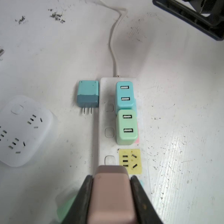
the pink plug at column 112, row 201 or the green plug at column 127, row 127 farther away = green plug
measured depth of the blue plug at column 124, row 94 (mm) = 180
point column 160, row 58 z distance from camera (mm) = 301
measured depth of the yellow socket at column 131, row 160 (mm) = 196
the table at column 185, row 135/point column 110, row 33 closer to camera = table at column 185, row 135
